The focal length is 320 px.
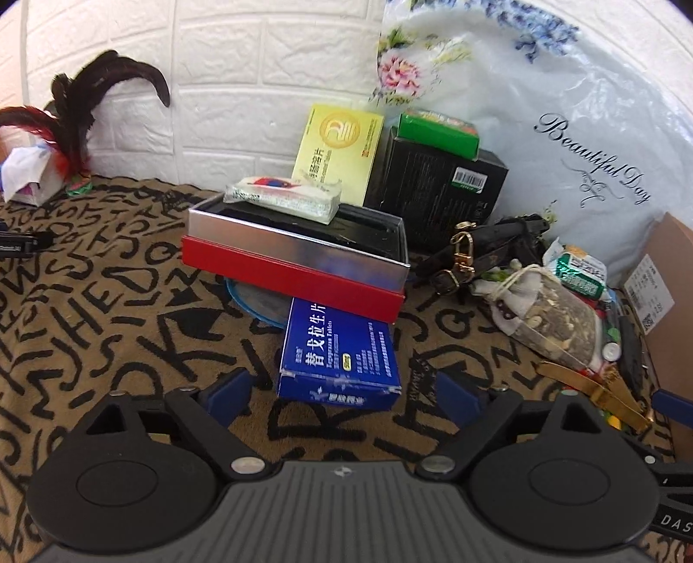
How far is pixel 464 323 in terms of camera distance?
22.3 cm

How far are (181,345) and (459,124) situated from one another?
0.264m

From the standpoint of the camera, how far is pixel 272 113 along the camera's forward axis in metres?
0.277

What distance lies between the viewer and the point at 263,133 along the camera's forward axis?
0.292 metres

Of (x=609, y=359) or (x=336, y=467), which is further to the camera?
(x=609, y=359)

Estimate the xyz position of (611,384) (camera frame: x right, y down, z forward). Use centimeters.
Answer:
(19.5, 6.6, 16.4)

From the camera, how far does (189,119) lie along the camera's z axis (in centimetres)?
28.6

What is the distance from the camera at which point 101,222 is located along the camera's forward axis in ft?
0.851

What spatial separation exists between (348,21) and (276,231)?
8.29 inches

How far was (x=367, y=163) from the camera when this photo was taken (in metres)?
0.257

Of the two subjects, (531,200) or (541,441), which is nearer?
(541,441)

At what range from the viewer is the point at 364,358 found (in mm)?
154

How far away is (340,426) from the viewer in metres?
0.161

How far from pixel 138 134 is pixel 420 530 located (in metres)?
0.433

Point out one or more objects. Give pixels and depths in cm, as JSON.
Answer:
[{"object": "green box", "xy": [438, 130], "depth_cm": 21.0}, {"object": "white packet", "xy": [282, 197], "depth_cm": 20.1}, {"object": "blue medicine box", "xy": [340, 357], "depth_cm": 15.0}, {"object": "yellow box", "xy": [338, 154], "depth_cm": 25.8}, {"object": "black box", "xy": [438, 191], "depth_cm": 24.7}]

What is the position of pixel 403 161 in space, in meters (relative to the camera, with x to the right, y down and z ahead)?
(0.048, -0.104, 0.234)

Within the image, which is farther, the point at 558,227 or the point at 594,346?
the point at 558,227

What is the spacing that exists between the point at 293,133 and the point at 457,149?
0.161 meters
